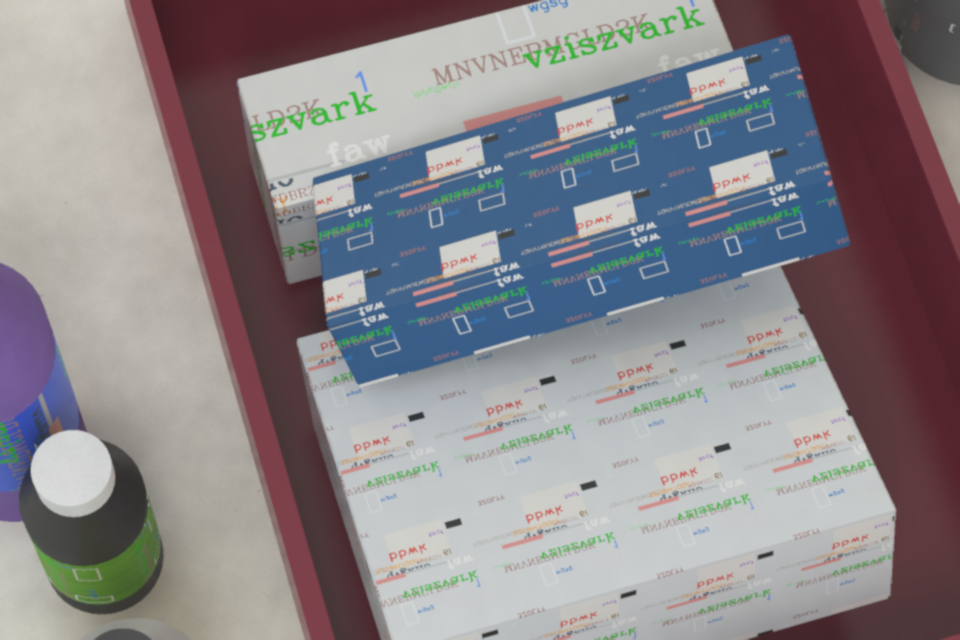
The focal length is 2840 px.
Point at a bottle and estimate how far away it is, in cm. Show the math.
Location: (91, 523)
Endpoints: (34, 545), (148, 497)
Apparent size = √((148 - 34)² + (545 - 497)²) = 124 px
True size ≈ 4.7 cm
Distance = focal length × true size / apparent size = 2840 × 4.7 / 124 = 107.6 cm
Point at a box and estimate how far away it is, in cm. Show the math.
Location: (575, 212)
Endpoints: (323, 283), (820, 139)
Apparent size = √((820 - 323)² + (283 - 139)²) = 517 px
True size ≈ 20.1 cm
Distance = focal length × true size / apparent size = 2840 × 20.1 / 517 = 110.4 cm
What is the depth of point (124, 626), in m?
1.054
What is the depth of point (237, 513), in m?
1.177
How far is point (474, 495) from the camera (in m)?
1.087
